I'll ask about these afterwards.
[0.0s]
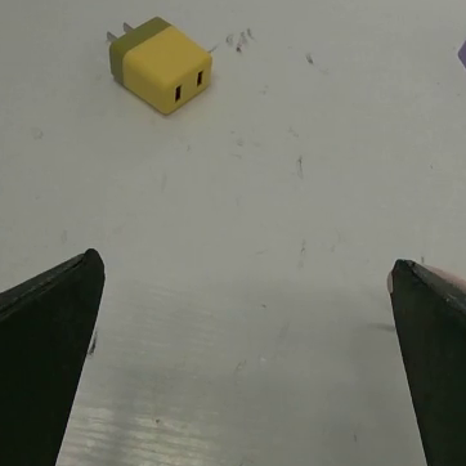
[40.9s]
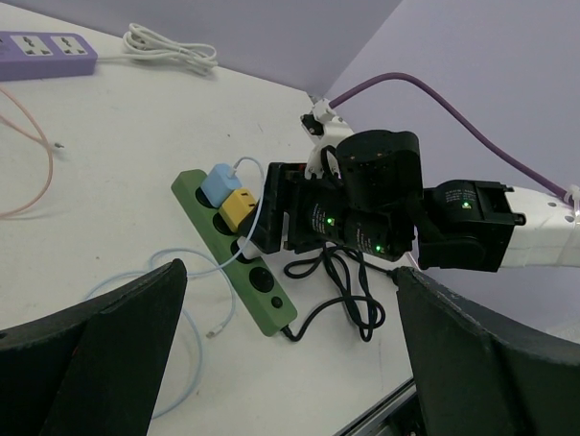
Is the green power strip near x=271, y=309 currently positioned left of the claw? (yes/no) yes
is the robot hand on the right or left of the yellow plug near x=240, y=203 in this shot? right
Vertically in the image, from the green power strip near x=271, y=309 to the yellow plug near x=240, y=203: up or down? up
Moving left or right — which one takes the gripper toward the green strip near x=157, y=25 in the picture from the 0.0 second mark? left
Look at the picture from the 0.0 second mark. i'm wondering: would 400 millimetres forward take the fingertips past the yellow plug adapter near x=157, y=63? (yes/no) yes
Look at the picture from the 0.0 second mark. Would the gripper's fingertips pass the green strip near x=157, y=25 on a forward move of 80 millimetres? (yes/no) no
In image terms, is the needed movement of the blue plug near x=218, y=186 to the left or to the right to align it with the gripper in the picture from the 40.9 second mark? right
